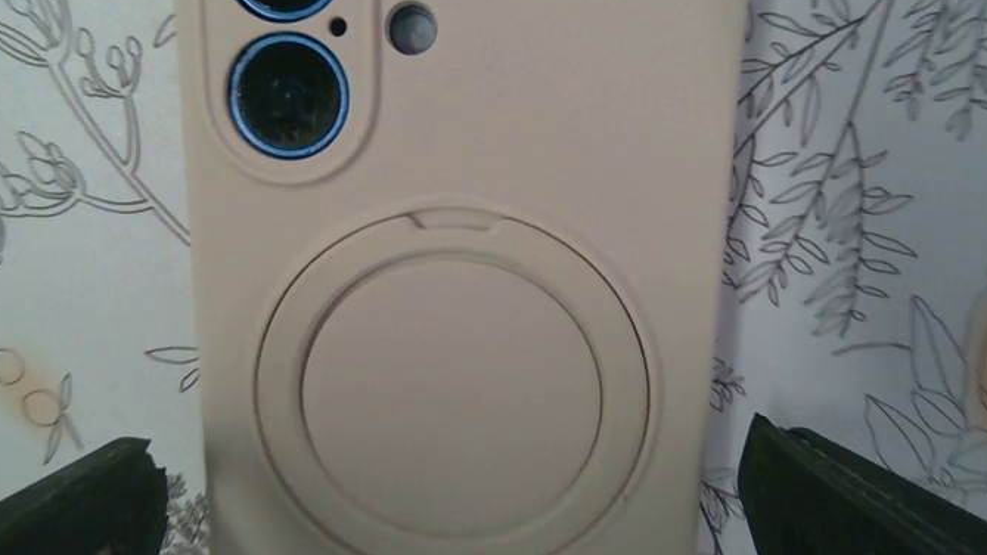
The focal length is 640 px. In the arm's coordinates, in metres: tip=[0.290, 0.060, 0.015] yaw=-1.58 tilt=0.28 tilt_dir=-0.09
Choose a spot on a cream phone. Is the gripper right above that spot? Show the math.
Cream phone: pixel (461, 46)
Going straight down, the gripper lands at: (465, 463)
Gap right in the picture: about -0.001 m
Gap up in the picture: about 0.061 m
Picture right, in the arm's axes = (cos(yaw), sin(yaw)) = (cos(-1.58), sin(-1.58)) = (-0.009, -1.000)
Picture up, in the arm's axes = (-sin(yaw), cos(yaw)) = (1.000, -0.009)
Move = gap right * picture right + gap up * picture up = -0.001 * (-0.009, -1.000) + 0.061 * (1.000, -0.009) = (0.061, 0.000) m
New position = tip + move = (0.290, 0.060) + (0.061, 0.000) = (0.351, 0.060) m
Length of the move = sqrt(0.061^2 + 0.000^2) = 0.061 m
Lined up (within 0.02 m)? 0.061 >= 0.02, so no
